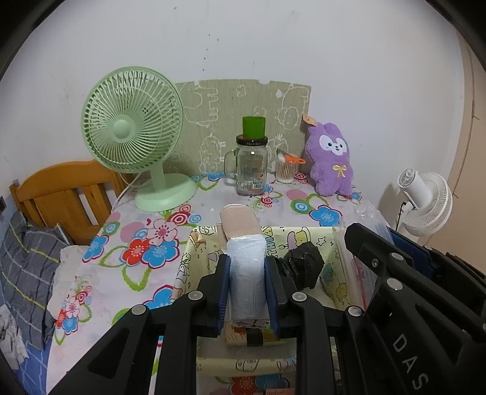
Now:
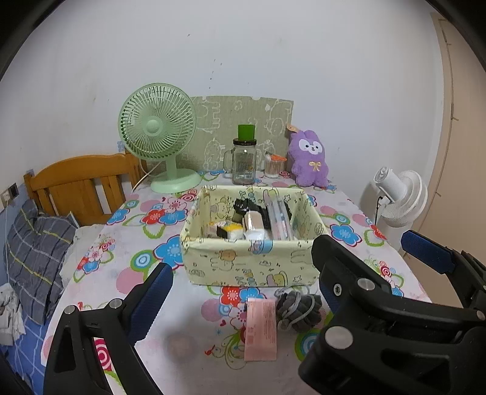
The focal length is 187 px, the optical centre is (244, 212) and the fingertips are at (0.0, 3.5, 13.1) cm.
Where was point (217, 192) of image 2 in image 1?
[215, 237]
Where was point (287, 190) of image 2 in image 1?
[321, 230]
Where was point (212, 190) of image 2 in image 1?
[209, 235]
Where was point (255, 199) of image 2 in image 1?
[275, 245]
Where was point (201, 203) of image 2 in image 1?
[193, 256]
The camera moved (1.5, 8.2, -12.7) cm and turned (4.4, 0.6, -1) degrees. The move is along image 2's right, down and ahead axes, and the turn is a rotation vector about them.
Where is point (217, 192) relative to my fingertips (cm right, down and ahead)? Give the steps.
In image 1: (215, 237)
Lens distortion: small
Corrected for the turn = (215, 237) rotated by (-4.4, -0.6, 1) degrees = (212, 251)
Disparity in y = 251 - 192 = 59 px
Pixels from centre = 251 - 212 = 39 px
Depth = (focal length * move down - pixels from centre * move ahead) / disparity = (187 * 8.2 - 39 * (-12.7)) / 59 = (1533.4 - (-495.3)) / 59 = 2028.7 / 59 = 34.4 cm
Right of the camera: about -5.2 cm
Down from the camera: about -3.7 cm
From the fingertips = (right, down, depth) - fingertips = (-5.2, -3.7, 34.4) - (0.0, 3.5, 13.1) = (-5.2, -7.2, 21.3) cm
If I closed now, would that point be between the fingertips? no
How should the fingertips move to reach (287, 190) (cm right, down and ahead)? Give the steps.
In image 1: (321, 230)
Lens distortion: small
Corrected for the turn = (321, 230) rotated by (-4.4, -0.6, 1) degrees = (319, 246)
Disparity in y = 246 - 190 = 56 px
Pixels from centre = 246 - 212 = 34 px
Depth = (focal length * move down - pixels from centre * move ahead) / disparity = (187 * 8.2 - 34 * (-12.7)) / 56 = (1533.4 - (-431.8)) / 56 = 1965.2 / 56 = 35.1 cm
Right of the camera = (x - centre x) * depth / focal length = (287 - 244) * 35.1 / 187 = 8.1 cm
Down from the camera = (y - centre y) * depth / focal length = (190 - 212) * 35.1 / 187 = -4.1 cm
From the fingertips = (right, down, depth) - fingertips = (8.1, -4.1, 35.1) - (0.0, 3.5, 13.1) = (8.1, -7.6, 22.0) cm
If I closed now, would that point be between the fingertips? no
